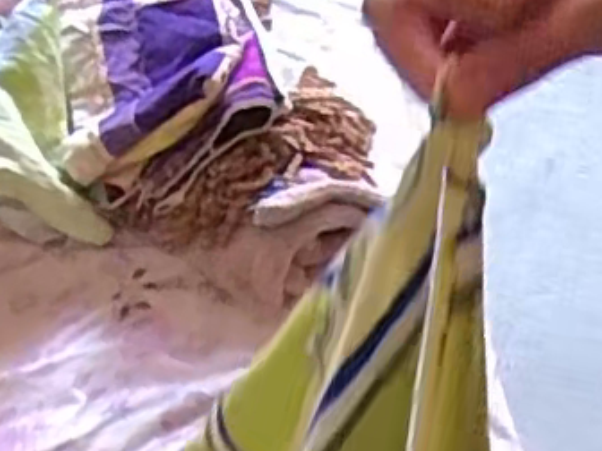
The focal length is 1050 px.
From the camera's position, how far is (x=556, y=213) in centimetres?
136.3

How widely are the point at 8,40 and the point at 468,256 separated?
28.99 inches

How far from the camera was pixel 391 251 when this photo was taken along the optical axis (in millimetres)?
383

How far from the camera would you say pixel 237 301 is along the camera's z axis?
1.01 m

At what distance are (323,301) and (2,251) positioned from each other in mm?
685

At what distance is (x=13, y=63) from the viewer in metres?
0.98

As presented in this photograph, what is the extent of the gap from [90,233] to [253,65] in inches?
8.93

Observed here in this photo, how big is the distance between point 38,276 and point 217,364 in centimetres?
20.3

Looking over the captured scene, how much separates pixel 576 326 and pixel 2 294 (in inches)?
28.77

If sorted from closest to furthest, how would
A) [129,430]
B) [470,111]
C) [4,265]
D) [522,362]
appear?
1. [470,111]
2. [129,430]
3. [4,265]
4. [522,362]

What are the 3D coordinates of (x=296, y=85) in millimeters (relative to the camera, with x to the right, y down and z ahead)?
(-4, -141, 1046)

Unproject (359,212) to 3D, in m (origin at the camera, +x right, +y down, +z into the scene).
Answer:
(0.053, -0.012, 0.958)

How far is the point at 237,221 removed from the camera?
965 mm

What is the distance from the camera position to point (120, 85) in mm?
1032

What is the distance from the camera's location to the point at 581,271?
1343mm

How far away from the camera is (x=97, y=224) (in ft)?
3.32

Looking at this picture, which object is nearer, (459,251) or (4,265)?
(459,251)

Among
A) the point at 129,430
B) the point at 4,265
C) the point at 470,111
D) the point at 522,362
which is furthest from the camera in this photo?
the point at 522,362

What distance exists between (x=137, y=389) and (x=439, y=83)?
0.68 metres

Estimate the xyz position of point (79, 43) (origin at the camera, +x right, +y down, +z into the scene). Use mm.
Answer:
(-222, -182, 1049)

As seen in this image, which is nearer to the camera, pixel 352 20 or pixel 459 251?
pixel 459 251

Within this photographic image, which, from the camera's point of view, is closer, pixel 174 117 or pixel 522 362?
pixel 174 117

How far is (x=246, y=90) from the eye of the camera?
38.17 inches
